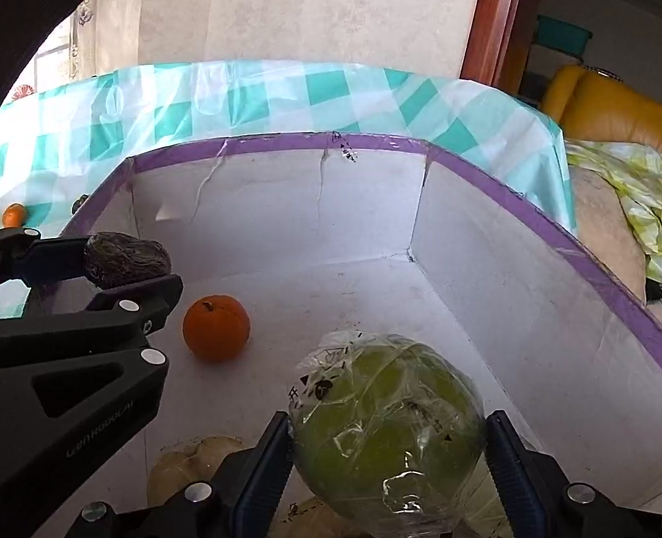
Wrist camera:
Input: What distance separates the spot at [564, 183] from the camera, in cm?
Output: 24.5 cm.
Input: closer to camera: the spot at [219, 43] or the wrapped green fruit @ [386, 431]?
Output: The wrapped green fruit @ [386, 431].
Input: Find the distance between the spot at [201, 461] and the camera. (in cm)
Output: 14.5 cm.
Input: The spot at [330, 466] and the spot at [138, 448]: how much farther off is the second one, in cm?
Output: 9.4 cm.
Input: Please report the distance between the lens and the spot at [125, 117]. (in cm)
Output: 46.0 cm.
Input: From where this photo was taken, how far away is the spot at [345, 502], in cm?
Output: 8.7 cm.
